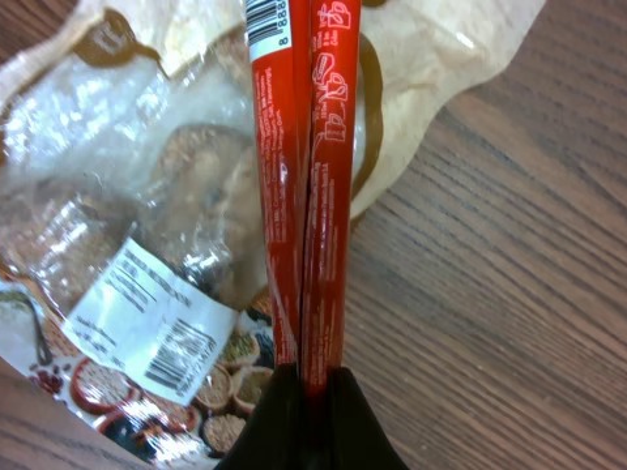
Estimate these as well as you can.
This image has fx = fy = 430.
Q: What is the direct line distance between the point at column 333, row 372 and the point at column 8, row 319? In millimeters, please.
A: 118
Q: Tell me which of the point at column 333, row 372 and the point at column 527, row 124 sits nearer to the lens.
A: point at column 333, row 372
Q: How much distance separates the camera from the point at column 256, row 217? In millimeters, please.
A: 137
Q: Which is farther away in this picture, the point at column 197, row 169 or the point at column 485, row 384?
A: point at column 485, row 384
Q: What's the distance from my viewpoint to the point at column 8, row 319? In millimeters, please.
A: 140
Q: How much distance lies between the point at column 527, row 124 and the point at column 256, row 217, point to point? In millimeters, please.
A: 107
